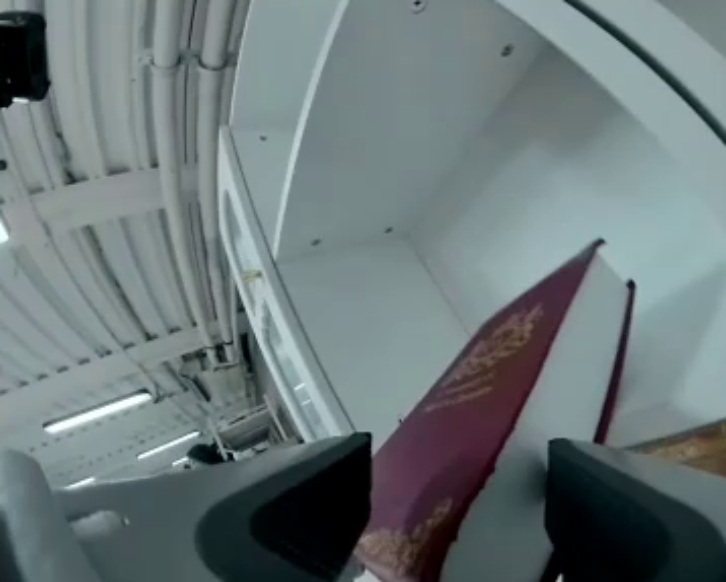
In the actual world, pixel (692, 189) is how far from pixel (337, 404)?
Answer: Approximately 45.0 cm.
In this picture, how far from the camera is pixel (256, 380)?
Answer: Approximately 397.9 cm.
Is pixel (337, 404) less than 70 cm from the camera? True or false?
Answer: True.
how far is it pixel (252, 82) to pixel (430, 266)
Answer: Approximately 44.8 cm.
